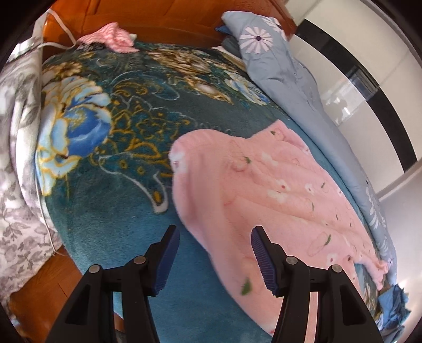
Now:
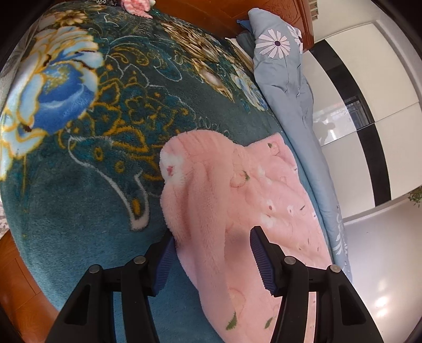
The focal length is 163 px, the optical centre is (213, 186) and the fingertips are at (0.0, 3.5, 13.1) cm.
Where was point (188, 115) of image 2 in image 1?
[190, 124]
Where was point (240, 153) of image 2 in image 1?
[238, 143]
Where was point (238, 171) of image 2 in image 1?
[238, 157]
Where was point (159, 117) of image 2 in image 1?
[165, 130]
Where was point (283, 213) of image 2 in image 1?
[300, 191]
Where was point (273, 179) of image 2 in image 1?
[282, 162]
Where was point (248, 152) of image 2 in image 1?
[248, 141]
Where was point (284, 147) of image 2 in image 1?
[288, 131]
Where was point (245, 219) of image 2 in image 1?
[254, 196]
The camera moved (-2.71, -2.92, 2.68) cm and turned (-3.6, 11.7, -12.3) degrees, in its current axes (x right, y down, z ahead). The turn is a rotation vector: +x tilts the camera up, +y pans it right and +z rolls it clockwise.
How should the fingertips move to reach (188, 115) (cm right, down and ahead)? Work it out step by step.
Match in image 1: (190, 124)
Lens distortion: small
Without the rotation = (190, 124) rotated by (3.6, -11.7, 12.3) degrees = (170, 102)
Parallax in x = 170 - 188 = -18 px
Pixels from centre = 170 - 213 = -43 px
Depth = (focal length × move right - pixels from centre × move ahead) / parallax = (163 × (-2.71) - (-43) × 2.68) / (-18) = (-441.73 - (-115.24)) / (-18) = -326.49 / (-18) = 18.1 cm
Right of the camera ≈ -3.0 cm
Down from the camera ≈ -8.6 cm
Offset = (right, down, depth) - fingertips = (-3.0, -8.6, 18.1) - (0.0, 3.5, 13.1) = (-3.0, -12.1, 5.0) cm
Would closing now pinch that exact spot? no
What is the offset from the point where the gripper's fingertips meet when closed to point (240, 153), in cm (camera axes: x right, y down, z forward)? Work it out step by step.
Match in image 1: (238, 143)
Lens distortion: small
Without the rotation = (238, 143) rotated by (3.6, -11.7, 12.3) degrees = (215, 135)
Parallax in x = 215 - 240 = -25 px
Pixels from centre = 215 - 213 = 2 px
Depth = (focal length × move right - pixels from centre × move ahead) / parallax = (163 × (-2.71) - 2 × 2.68) / (-25) = (-441.73 - 5.36) / (-25) = -447.09 / (-25) = 17.9 cm
Right of the camera = (x - centre x) × depth / focal length = (240 - 213) × 17.9 / 163 = 3.0 cm
Down from the camera = (y - centre y) × depth / focal length = (153 - 186) × 17.9 / 163 = -3.6 cm
Offset = (right, down, depth) - fingertips = (3.0, -3.6, 17.9) - (0.0, 3.5, 13.1) = (3.0, -7.1, 4.8) cm
Would closing now pinch that exact spot? no
